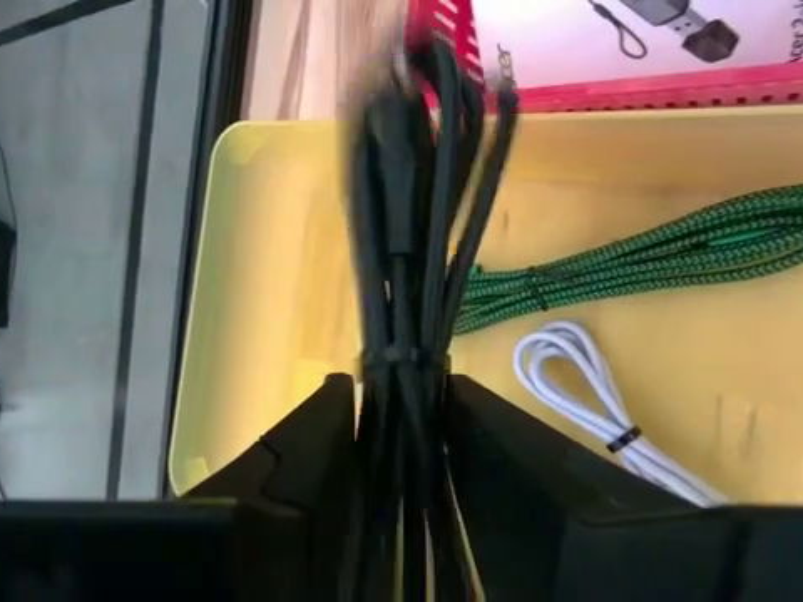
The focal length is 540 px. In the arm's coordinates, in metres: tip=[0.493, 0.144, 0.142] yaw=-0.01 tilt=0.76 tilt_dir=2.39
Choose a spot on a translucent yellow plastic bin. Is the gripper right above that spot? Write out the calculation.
Translucent yellow plastic bin: pixel (748, 358)
Going straight down, the gripper lands at: (569, 391)
Error right in the picture ≈ 0.060 m
Error up in the picture ≈ 0.012 m
Picture right, in the arm's axes = (cos(yaw), sin(yaw)) = (cos(-0.01), sin(-0.01)) = (1.000, -0.010)
Picture up, in the arm's axes = (-sin(yaw), cos(yaw)) = (0.010, 1.000)
Move = error right × picture right + error up × picture up = 0.060 × (1.000, -0.010) + 0.012 × (0.010, 1.000) = (0.060, 0.011) m
Goal = tip + move = (0.493, 0.144) + (0.060, 0.011) = (0.553, 0.155) m
Length of the move = √(0.060² + 0.011²) = 0.061 m
Lined up (within 0.02 m)? 0.061 ≥ 0.02, so no
